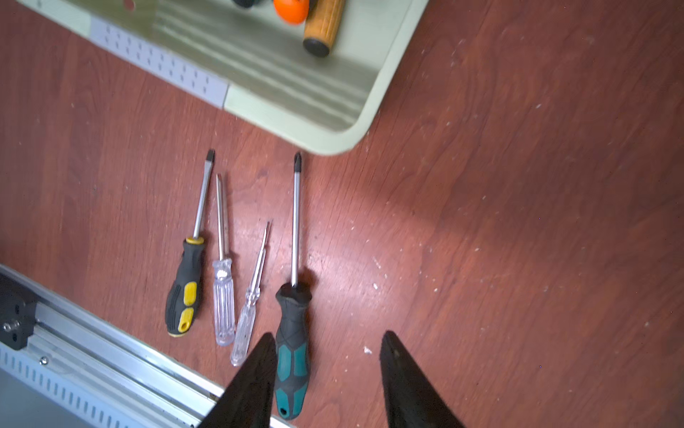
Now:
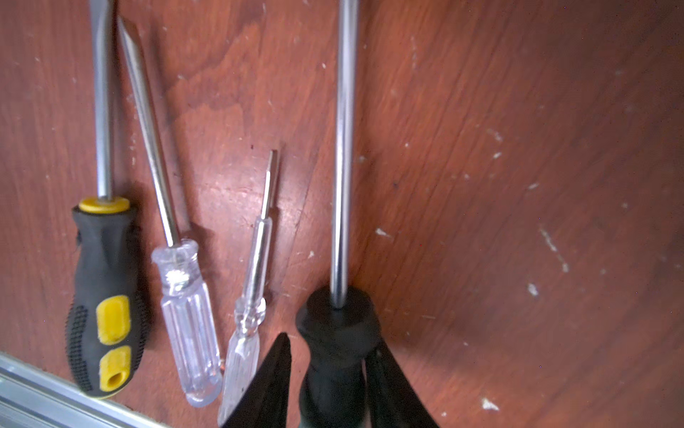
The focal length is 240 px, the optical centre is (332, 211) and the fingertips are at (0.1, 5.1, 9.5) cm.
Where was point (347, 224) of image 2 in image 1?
[296, 253]
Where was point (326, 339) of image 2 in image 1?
[289, 298]
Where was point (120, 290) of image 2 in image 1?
[195, 280]
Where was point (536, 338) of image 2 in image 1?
[381, 311]
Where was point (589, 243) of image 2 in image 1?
[392, 265]
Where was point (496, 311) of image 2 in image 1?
[362, 296]
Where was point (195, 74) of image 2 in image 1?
[240, 190]
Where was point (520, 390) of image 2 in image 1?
[379, 341]
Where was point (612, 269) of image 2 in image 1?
[403, 277]
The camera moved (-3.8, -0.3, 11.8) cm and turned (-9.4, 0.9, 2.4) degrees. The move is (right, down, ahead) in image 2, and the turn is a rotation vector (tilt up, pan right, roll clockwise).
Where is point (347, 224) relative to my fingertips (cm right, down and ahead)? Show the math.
Same point in image 1: (296, 253)
Lens distortion: small
Corrected for the turn = (296, 253) rotated by (9.4, -0.9, -2.4) degrees = (294, 215)
Shift in x = 294 - 347 = -53 px
Pixels from centre = 294 - 332 = -38 px
Depth = (focal length · move right - pixels from centre · move ahead) / shift = (240 · (-3.8) - (-38) · 11.8) / (-53) = (-912 - (-448.4)) / (-53) = -463.6 / (-53) = 8.7 cm
Right of the camera = (x - centre x) · depth / focal length = (347 - 332) · 8.7 / 240 = 0.5 cm
Down from the camera = (y - centre y) · depth / focal length = (224 - 211) · 8.7 / 240 = 0.5 cm
Offset = (right, down, depth) - fingertips = (0.5, 0.5, 8.7) - (0.1, 5.1, 9.5) = (0.4, -4.6, -0.8) cm
Would closing now pinch that exact spot? no
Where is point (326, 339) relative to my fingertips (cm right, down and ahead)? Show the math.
Same point in image 1: (289, 298)
Lens distortion: small
Corrected for the turn = (289, 298) rotated by (9.4, -0.9, -2.4) degrees = (290, 257)
Shift in y = 257 - 339 = -82 px
Pixels from centre = 257 - 211 = 46 px
Depth = (focal length · move down - pixels from centre · move ahead) / shift = (240 · (-0.3) - 46 · 11.8) / (-82) = (-72 - 542.8) / (-82) = -614.8 / (-82) = 7.5 cm
Right of the camera ≈ -0.2 cm
Down from the camera ≈ 3.7 cm
Offset = (right, down, depth) - fingertips = (-0.2, 3.7, 7.5) - (0.1, 5.1, 9.5) = (-0.3, -1.4, -2.0) cm
Would closing now pinch that exact spot? no
